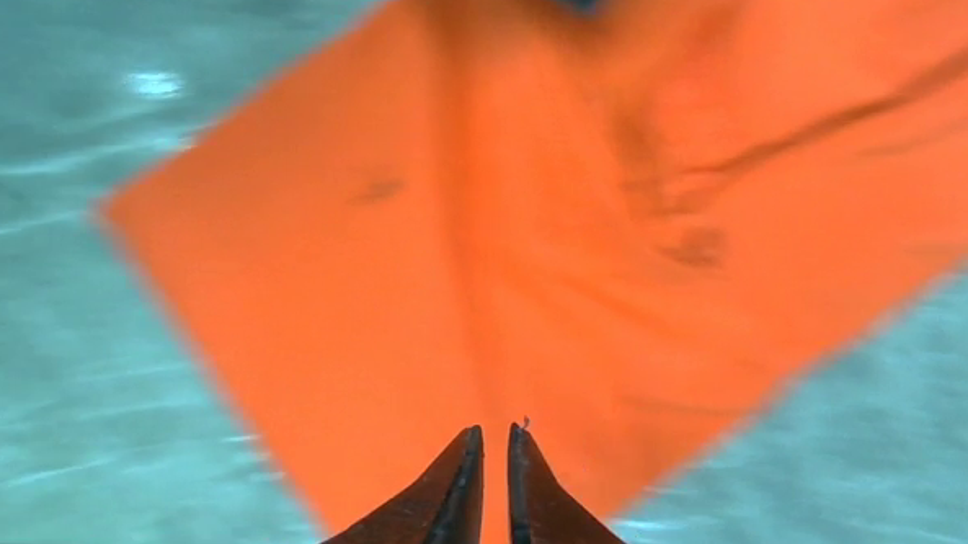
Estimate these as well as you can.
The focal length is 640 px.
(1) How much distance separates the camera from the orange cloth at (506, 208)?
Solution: 25.0 centimeters
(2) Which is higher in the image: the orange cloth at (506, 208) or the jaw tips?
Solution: the orange cloth at (506, 208)
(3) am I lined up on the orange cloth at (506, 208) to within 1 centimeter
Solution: no
